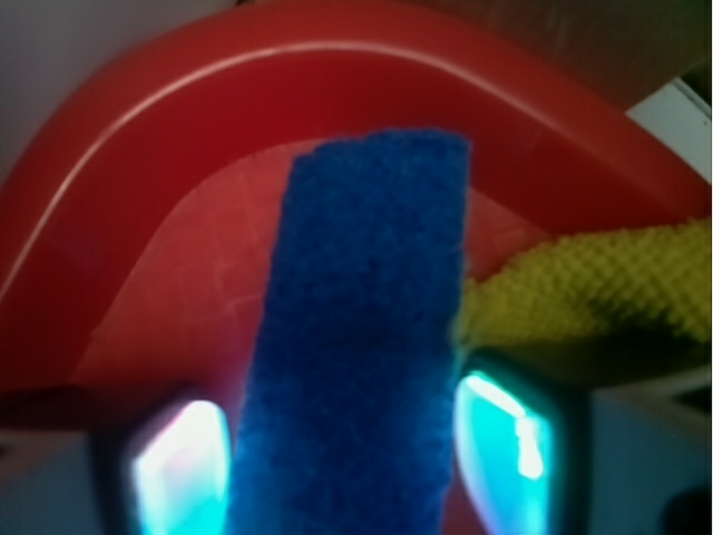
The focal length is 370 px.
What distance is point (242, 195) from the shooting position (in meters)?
0.066

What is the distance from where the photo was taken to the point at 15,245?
0.053m

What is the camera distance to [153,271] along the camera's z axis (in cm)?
6.5

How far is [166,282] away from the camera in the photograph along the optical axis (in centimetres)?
6.5

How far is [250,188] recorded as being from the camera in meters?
0.065

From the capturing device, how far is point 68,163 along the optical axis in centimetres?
5.3

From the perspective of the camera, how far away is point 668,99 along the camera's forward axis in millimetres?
67

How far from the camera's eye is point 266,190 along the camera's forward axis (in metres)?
0.065
